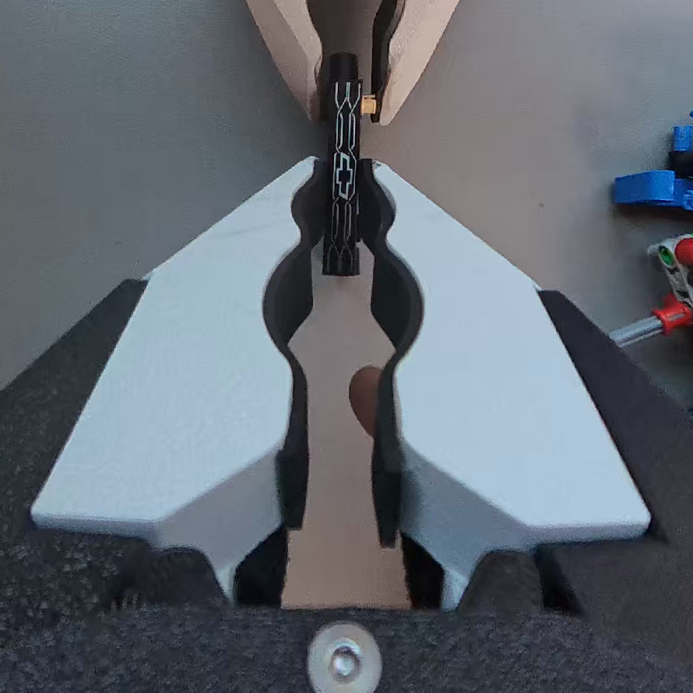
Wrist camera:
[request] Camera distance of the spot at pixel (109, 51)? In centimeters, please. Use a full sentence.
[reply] Measured from the camera, the spot at pixel (109, 51) is 16.4cm away.
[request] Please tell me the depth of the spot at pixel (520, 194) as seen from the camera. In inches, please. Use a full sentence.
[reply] Looking through the camera, the spot at pixel (520, 194) is about 7.0in away.
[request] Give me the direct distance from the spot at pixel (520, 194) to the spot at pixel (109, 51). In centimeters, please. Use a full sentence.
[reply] A string stretched from the spot at pixel (520, 194) to the spot at pixel (109, 51) would measure 12.5cm.
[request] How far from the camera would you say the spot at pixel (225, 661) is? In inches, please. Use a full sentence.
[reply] The spot at pixel (225, 661) appears at a camera distance of 2.2in.
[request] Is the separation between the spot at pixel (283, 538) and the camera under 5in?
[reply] no
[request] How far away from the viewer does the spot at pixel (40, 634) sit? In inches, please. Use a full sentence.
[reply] Along the camera's viewing axis, the spot at pixel (40, 634) is 2.4in out.
